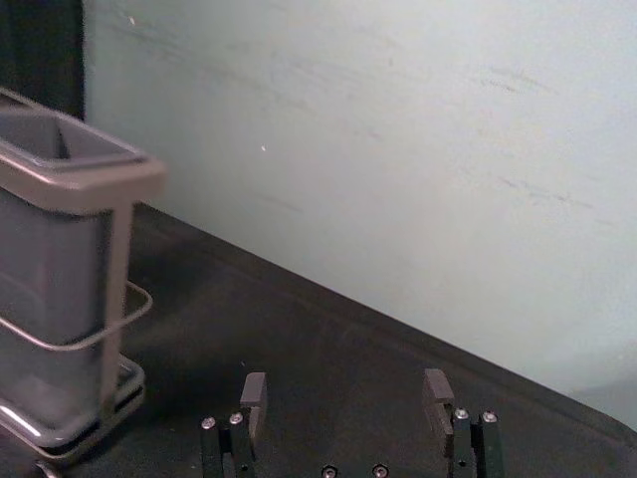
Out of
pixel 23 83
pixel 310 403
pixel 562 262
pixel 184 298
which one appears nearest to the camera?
pixel 310 403

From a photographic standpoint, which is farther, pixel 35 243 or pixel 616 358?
pixel 616 358

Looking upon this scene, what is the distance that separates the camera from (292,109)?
700 mm

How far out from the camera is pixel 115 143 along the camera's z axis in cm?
18.9

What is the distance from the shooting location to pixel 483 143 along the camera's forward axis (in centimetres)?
61.9

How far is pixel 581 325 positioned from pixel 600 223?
0.594 ft

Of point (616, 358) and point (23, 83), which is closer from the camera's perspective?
point (616, 358)

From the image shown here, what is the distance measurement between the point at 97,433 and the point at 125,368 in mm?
43

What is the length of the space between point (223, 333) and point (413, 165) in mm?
458

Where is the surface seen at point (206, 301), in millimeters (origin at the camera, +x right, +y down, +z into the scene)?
(-104, 57, 366)

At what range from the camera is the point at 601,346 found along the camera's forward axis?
66.1cm

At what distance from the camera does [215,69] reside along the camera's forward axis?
2.369 feet

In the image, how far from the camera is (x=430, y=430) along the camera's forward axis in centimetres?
30.4

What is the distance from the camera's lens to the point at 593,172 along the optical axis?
58.3 centimetres

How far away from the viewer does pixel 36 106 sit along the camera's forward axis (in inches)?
8.09

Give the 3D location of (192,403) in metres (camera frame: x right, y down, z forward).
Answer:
(-0.086, 0.112, 0.267)

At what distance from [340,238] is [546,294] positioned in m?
0.370

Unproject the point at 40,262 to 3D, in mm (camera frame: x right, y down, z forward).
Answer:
(-118, 10, 165)

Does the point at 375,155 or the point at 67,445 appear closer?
the point at 67,445

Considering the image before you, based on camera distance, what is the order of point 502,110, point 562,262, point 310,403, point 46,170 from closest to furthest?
point 46,170 < point 310,403 < point 502,110 < point 562,262

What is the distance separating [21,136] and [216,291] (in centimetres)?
22.5

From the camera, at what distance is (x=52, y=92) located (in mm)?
776

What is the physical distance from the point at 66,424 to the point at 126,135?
755 millimetres
